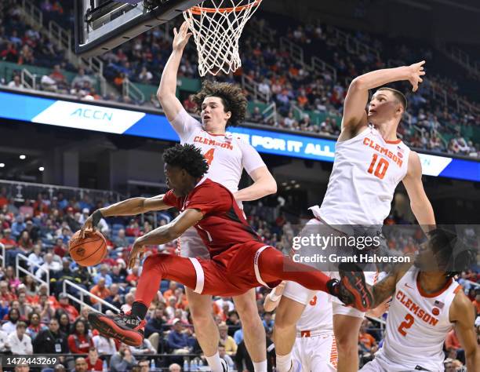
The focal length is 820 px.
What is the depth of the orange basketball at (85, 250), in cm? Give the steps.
Opposite edges: (68, 247), (107, 247)
Physical size ≈ 29.4 cm
Size in pixels = 107 − 68 = 39 px
Distance from the camera = focal length × physical size ÷ size in pixels = 820 × 29.4 ÷ 39 = 618.2 cm
